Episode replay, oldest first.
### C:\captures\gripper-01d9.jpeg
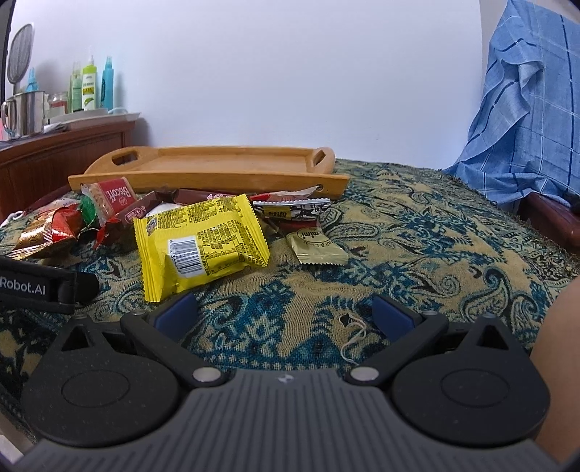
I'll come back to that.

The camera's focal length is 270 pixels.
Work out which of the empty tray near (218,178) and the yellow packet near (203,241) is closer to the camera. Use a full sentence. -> Looking at the empty tray near (218,178) and the yellow packet near (203,241), what sits nearer the lens is the yellow packet.
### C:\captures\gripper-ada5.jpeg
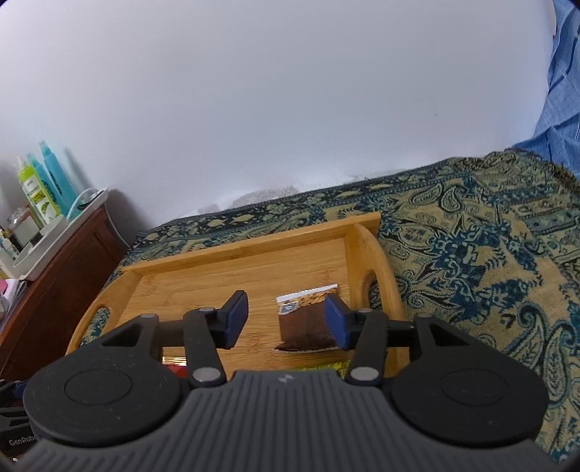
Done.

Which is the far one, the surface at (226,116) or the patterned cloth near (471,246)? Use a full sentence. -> From the camera's viewpoint, the farther of the surface at (226,116) and the patterned cloth near (471,246) is the surface at (226,116).
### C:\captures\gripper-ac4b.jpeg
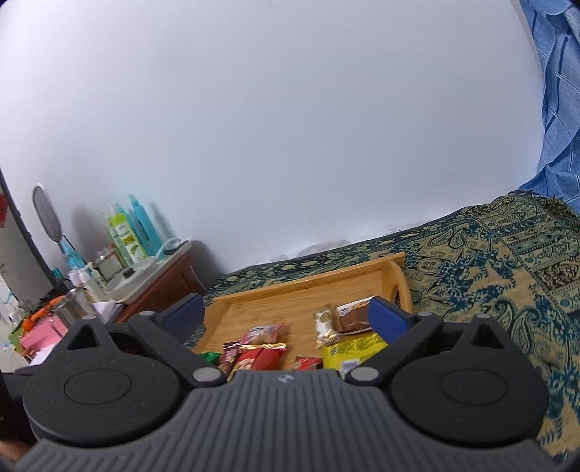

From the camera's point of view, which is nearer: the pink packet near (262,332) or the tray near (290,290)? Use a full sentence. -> When the pink packet near (262,332) and the tray near (290,290) are compared by distance to the camera, the closer is the pink packet.
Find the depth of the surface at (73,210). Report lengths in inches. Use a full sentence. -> The surface at (73,210) is at a depth of 35.6 in.
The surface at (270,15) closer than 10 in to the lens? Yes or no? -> No
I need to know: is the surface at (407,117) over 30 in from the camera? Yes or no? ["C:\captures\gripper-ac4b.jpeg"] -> No
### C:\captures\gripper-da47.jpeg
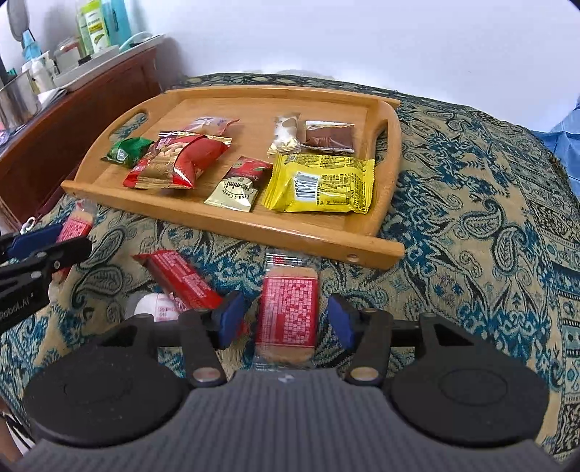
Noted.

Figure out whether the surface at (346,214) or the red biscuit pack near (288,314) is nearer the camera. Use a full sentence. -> From the camera's viewpoint, the closer of the red biscuit pack near (288,314) and the surface at (346,214) is the red biscuit pack near (288,314).
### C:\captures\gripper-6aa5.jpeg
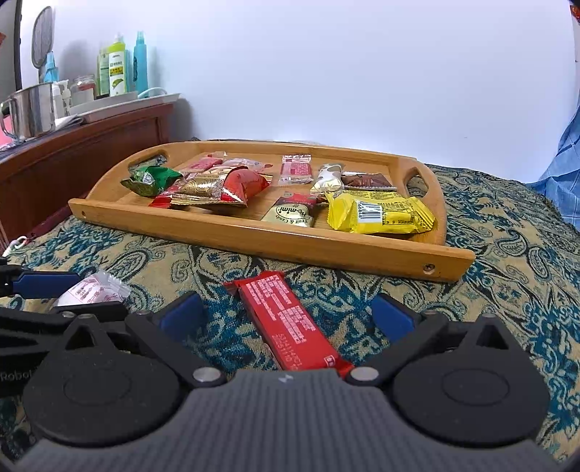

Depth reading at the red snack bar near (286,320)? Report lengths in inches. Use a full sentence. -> From the lens, the red snack bar near (286,320) is about 5.1 in away.
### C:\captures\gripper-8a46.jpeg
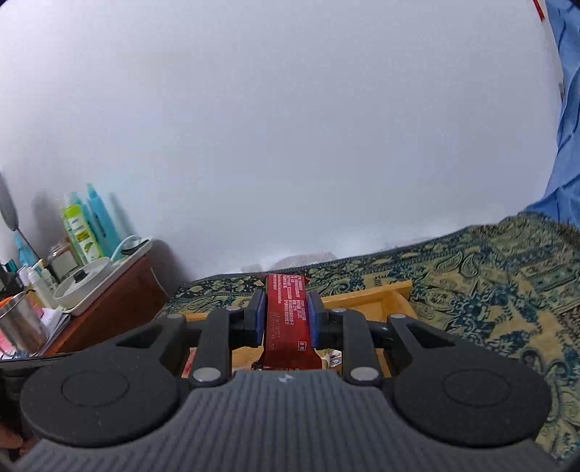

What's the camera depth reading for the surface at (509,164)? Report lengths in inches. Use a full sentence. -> In camera coordinates, the surface at (509,164) has a depth of 15.7 in.
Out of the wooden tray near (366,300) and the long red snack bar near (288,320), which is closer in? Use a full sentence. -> Between the wooden tray near (366,300) and the long red snack bar near (288,320), the one more in the foreground is the long red snack bar.
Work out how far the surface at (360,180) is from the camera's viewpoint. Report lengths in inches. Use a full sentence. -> In camera coordinates, the surface at (360,180) has a depth of 19.0 in.
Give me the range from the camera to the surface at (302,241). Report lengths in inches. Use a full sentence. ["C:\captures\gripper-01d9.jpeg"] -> The camera sees the surface at (302,241) at a depth of 7.3 in.
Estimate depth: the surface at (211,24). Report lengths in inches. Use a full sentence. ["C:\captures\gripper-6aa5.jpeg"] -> The surface at (211,24) sits 19.6 in from the camera.
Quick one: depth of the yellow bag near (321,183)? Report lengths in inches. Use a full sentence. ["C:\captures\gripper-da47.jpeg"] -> The estimated depth of the yellow bag near (321,183) from the camera is 7.9 in.
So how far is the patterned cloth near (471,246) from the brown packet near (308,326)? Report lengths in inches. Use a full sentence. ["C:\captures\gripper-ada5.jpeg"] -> The real-world distance between the patterned cloth near (471,246) and the brown packet near (308,326) is approximately 7.0 in.
